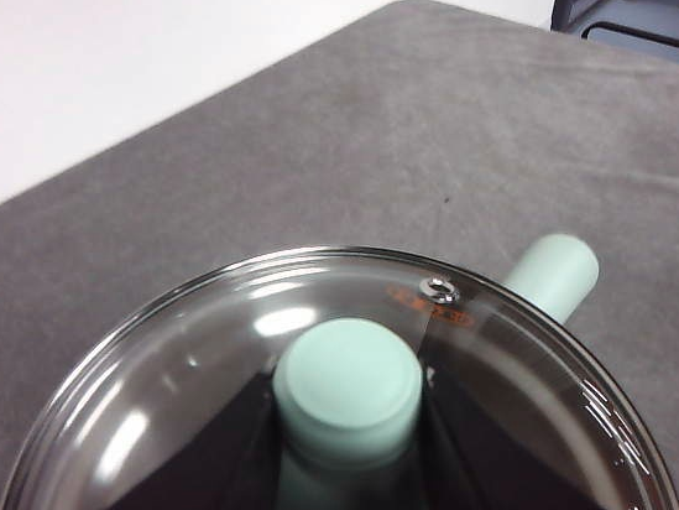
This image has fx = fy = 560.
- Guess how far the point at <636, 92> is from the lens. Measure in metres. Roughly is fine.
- Depth: 0.58m.
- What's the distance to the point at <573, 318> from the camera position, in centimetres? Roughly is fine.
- Roughly 37cm from the viewpoint.
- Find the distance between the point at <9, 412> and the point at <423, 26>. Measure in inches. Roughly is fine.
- They're about 24in apart.
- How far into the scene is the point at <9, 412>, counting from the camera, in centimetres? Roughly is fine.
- Somewhere near 33cm.
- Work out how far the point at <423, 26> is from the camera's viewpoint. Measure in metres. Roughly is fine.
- 0.71m or so.
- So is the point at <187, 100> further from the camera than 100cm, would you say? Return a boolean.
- False
